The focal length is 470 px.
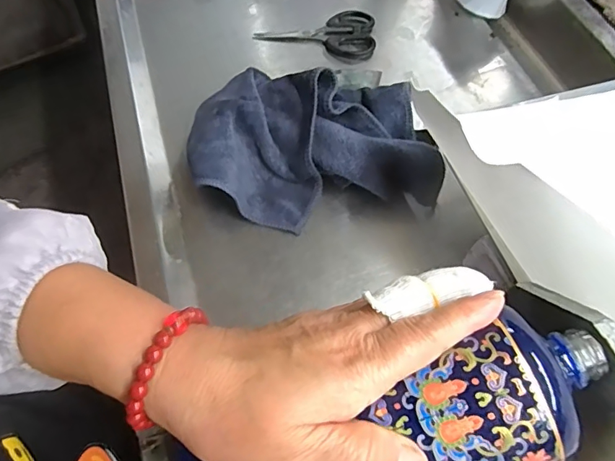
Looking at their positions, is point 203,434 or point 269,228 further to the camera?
point 269,228

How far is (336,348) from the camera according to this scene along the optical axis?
0.20 m

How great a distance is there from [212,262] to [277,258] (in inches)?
2.13

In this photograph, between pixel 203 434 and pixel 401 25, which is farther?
pixel 401 25

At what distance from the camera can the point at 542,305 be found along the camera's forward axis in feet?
0.88

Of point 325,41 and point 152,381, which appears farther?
point 325,41

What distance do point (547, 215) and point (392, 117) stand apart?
0.646 ft

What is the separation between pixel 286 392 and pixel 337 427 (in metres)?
0.03

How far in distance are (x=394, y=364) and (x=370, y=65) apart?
0.40 meters

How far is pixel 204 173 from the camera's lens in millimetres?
387

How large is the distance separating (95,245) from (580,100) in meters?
0.38

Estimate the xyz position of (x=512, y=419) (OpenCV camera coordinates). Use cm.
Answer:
(8.4, 7.8, 20.1)

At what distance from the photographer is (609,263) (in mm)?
247

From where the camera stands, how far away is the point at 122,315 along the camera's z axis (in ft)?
0.69

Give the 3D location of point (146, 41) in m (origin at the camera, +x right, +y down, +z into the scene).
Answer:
(-0.203, -0.237, 0.580)

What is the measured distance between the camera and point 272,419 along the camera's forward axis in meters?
0.18

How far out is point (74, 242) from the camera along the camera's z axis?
0.803ft

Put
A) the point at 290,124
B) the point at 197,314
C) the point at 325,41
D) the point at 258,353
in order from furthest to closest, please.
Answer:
the point at 325,41
the point at 290,124
the point at 197,314
the point at 258,353

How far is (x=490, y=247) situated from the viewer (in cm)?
35.4

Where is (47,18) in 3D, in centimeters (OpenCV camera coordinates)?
(-82.9, -67.5, 144.9)

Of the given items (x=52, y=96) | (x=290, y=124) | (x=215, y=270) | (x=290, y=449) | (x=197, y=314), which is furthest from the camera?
(x=52, y=96)

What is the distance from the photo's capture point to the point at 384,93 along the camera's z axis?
0.44 metres

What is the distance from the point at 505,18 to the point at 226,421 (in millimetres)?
585
